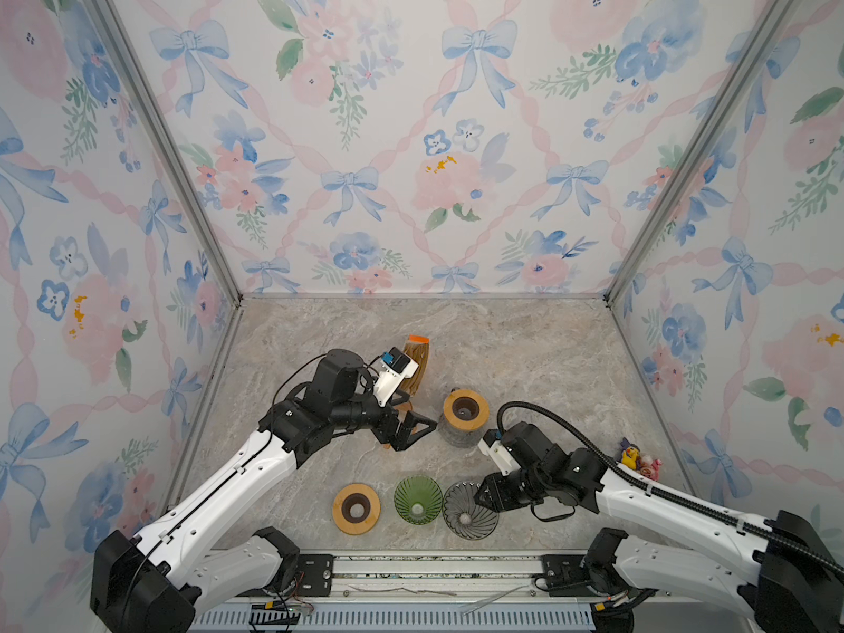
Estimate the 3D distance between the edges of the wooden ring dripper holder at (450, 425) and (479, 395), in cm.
9.7
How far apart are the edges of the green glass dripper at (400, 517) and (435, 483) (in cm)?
9.8
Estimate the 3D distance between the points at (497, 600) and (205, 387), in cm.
87.7
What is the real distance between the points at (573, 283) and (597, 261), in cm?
10.1
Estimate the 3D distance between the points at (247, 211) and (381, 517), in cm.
83.6
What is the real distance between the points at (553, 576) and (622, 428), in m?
0.404
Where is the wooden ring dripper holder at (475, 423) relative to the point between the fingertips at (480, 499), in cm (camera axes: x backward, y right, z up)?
-5.5, 0.1, 14.2
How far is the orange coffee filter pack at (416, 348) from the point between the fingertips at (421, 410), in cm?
30.8
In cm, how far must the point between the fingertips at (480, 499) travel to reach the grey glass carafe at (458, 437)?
14.4
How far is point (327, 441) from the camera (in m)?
0.570
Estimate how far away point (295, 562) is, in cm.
67.6
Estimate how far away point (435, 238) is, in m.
1.131
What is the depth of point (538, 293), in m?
1.295
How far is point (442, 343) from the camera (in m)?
1.135
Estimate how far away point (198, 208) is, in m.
1.016
